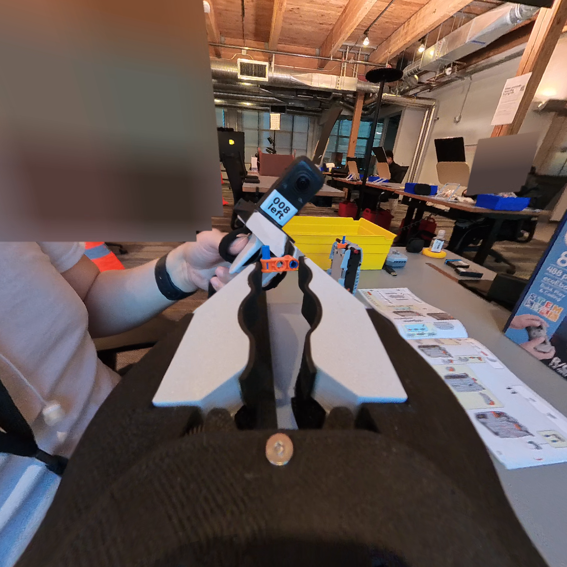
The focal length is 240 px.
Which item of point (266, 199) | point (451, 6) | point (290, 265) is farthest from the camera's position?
point (451, 6)

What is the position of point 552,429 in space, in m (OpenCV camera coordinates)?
(0.305, 0.166, 0.270)

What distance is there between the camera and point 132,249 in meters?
2.634

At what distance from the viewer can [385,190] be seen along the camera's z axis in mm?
3294

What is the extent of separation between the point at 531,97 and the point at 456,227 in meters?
1.613

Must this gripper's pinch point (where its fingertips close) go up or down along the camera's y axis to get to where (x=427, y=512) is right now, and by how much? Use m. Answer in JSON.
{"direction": "down", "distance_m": 0.053}

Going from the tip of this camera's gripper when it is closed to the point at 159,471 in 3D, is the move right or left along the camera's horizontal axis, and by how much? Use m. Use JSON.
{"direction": "left", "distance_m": 0.023}

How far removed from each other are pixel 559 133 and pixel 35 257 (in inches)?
316.75

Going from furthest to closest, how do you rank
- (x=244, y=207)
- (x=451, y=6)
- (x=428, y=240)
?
1. (x=451, y=6)
2. (x=428, y=240)
3. (x=244, y=207)

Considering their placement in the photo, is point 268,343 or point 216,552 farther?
point 268,343

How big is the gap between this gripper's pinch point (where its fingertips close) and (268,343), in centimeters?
22.8

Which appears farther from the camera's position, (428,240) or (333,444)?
(428,240)

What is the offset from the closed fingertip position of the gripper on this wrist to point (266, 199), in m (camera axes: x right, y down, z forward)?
(-0.020, -0.092, 0.146)

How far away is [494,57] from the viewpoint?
456.2 cm

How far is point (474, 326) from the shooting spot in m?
0.448

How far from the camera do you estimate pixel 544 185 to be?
2283mm

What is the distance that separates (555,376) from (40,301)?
2.109 ft

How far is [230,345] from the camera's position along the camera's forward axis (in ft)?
0.260

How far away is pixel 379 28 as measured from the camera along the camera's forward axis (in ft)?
15.923

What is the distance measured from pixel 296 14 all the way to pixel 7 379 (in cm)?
681.4

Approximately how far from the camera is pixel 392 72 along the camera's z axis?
262.7 centimetres

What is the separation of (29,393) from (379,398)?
26.5 centimetres

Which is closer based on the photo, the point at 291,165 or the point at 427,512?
the point at 427,512

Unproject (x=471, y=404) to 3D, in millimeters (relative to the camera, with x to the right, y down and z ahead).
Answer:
(232, 149, 294)

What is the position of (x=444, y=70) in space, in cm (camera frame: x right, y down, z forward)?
(317.0, -420.6, 468.9)

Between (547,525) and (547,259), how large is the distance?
33.8cm

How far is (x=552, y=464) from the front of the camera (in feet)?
0.783
